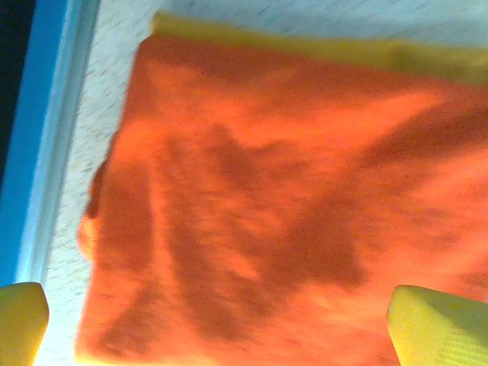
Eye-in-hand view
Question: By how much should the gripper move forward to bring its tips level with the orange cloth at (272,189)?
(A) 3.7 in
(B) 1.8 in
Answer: (A) 3.7 in

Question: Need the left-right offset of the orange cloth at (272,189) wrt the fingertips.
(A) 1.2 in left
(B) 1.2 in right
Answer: (B) 1.2 in right

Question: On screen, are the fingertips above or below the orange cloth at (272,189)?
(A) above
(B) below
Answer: (B) below

